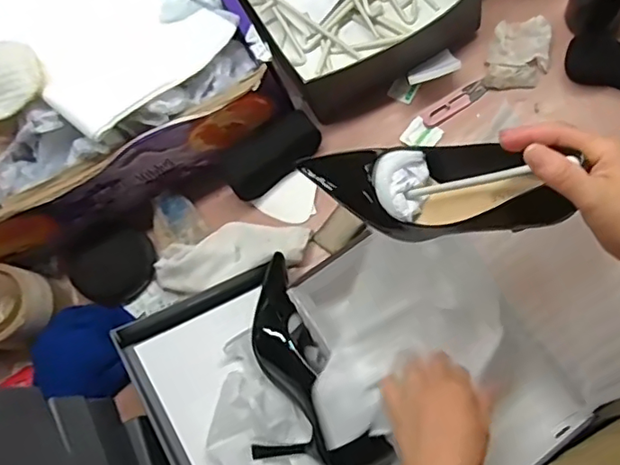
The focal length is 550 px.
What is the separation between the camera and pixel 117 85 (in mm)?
613

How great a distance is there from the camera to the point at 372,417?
1.687ft

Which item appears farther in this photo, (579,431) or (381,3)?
(381,3)

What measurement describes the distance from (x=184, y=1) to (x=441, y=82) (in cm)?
32.0

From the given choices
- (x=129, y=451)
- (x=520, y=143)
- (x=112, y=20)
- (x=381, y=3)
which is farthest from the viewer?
(x=381, y=3)

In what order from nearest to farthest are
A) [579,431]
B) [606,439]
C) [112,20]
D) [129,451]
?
[606,439] → [579,431] → [129,451] → [112,20]

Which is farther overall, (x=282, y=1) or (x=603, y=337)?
(x=282, y=1)

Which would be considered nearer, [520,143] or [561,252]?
[520,143]

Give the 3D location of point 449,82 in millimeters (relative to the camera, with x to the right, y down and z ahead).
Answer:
(192, -204, 716)

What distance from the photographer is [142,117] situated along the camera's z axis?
1.993 feet

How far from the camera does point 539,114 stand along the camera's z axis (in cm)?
67.5

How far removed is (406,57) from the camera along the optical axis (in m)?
0.711

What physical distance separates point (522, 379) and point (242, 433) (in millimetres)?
303

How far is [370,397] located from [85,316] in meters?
0.363

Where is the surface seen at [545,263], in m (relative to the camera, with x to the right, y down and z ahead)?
(0.222, 0.030, 0.482)

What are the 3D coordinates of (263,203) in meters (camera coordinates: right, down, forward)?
(-0.050, -0.037, 0.724)

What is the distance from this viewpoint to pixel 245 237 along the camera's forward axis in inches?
27.21

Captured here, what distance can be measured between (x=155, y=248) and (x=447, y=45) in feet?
1.489

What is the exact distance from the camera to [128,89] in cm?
61.1

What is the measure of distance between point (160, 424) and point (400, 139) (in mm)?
419

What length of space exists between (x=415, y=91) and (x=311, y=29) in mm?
167

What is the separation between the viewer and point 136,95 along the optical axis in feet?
1.996

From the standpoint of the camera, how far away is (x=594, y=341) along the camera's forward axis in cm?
46.9
